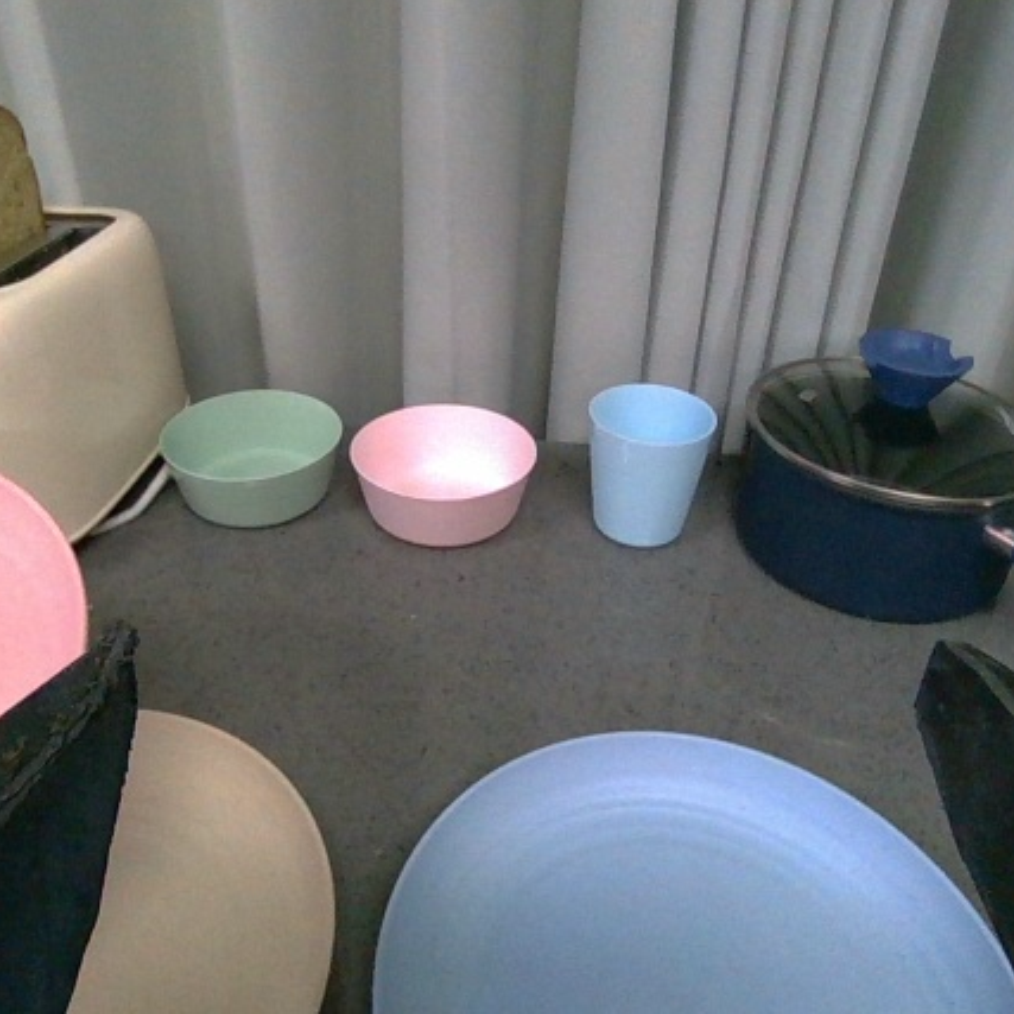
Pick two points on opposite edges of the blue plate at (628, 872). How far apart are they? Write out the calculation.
True span: about 20.8 cm
Edge pixels: (402, 872), (941, 872)
Apparent span = 941 - 402 = 539 px
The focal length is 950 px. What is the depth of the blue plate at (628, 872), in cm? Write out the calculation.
Depth = focal length * true span / apparent span = 950 * 20.8 / 539 = 36.7 cm
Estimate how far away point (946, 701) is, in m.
0.096
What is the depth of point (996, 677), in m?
0.090
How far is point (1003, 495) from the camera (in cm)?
47.7
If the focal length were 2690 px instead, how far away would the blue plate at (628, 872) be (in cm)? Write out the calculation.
Depth = focal length * true span / apparent span = 2690 * 20.8 / 539 = 103.8 cm
